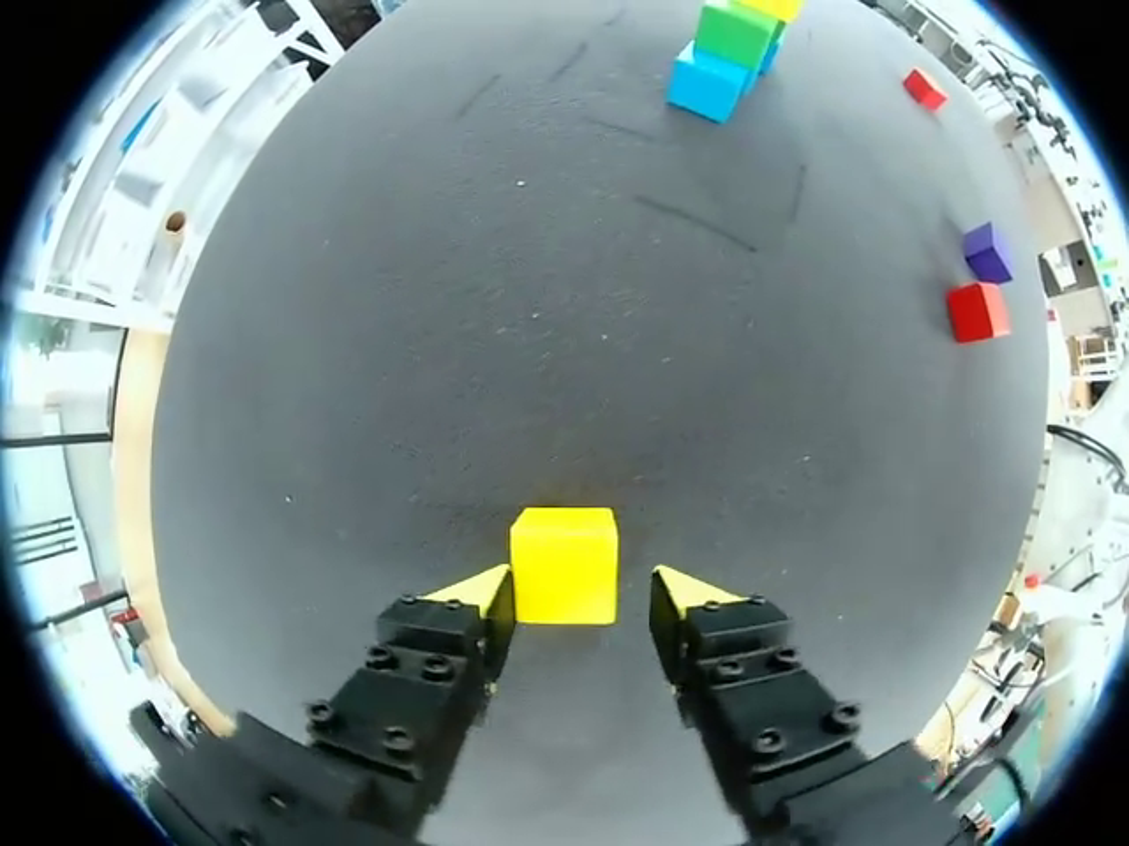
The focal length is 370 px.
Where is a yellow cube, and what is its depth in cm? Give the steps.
Position in the image: (561, 547)
Edge pixels: (512, 565), (616, 565)
Size in the image = 616 - 512 = 104 px
Actual size ~ 2.9 cm
Depth = focal length * actual size / size in the image = 370 * 2.9 / 104 = 10.3 cm
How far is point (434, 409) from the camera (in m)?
0.13
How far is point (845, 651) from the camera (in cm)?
12.5
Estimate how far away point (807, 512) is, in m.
0.12
